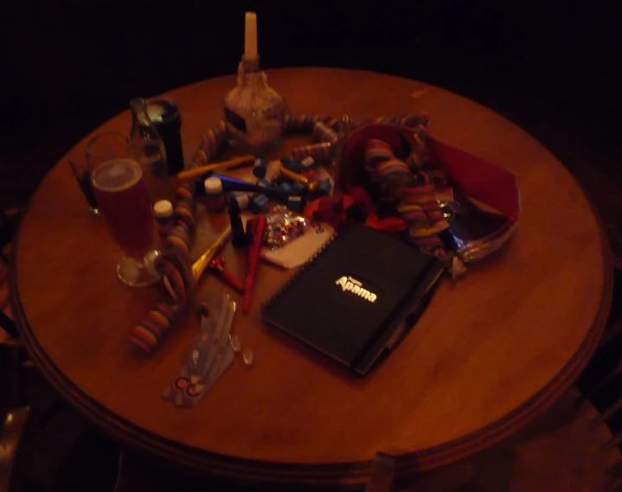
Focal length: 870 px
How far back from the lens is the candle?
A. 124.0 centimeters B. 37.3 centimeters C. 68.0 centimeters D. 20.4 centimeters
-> A. 124.0 centimeters
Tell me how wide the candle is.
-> 1.7 centimeters
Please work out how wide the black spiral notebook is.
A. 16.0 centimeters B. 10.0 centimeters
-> A. 16.0 centimeters
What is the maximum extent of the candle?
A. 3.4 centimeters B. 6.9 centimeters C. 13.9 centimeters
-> B. 6.9 centimeters
